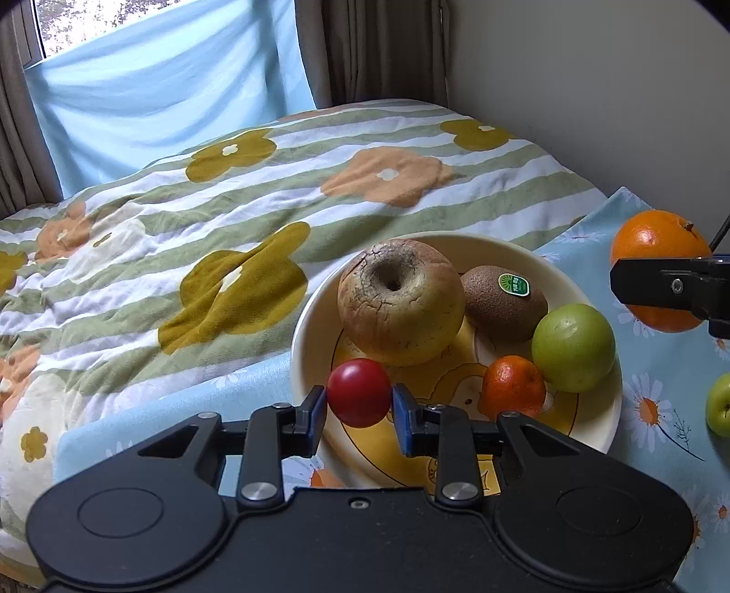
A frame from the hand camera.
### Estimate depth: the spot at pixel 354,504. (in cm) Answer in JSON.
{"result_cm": 6.1}

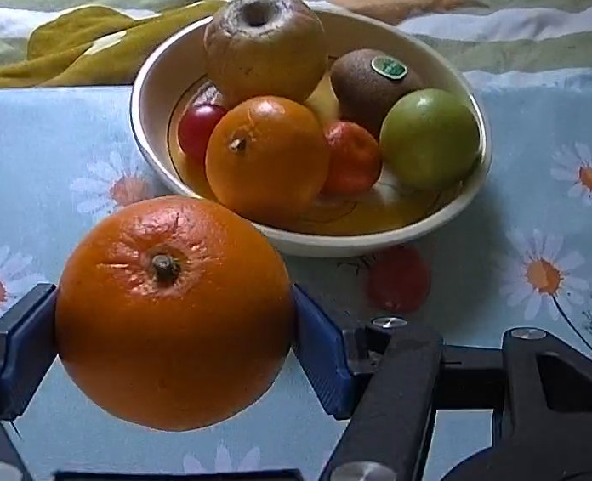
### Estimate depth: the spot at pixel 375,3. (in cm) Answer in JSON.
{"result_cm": 80.5}

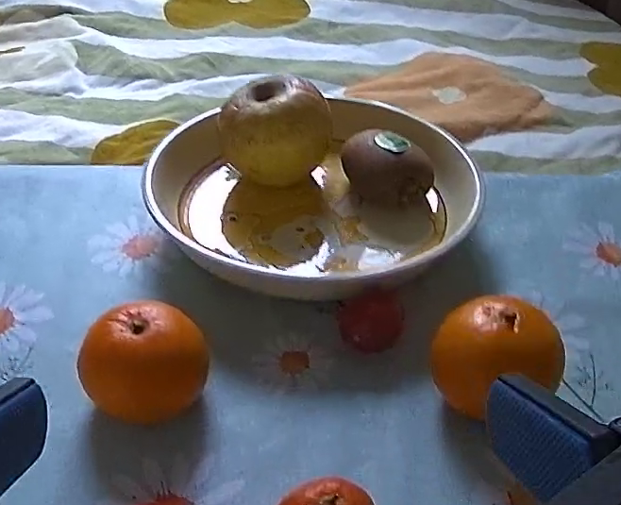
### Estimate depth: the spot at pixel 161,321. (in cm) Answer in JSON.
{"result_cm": 30.2}

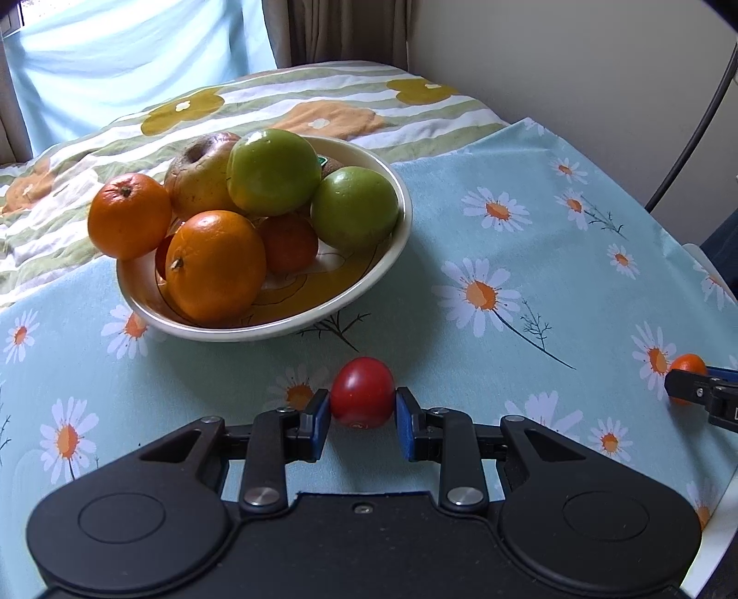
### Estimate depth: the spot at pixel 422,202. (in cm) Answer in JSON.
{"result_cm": 26.5}

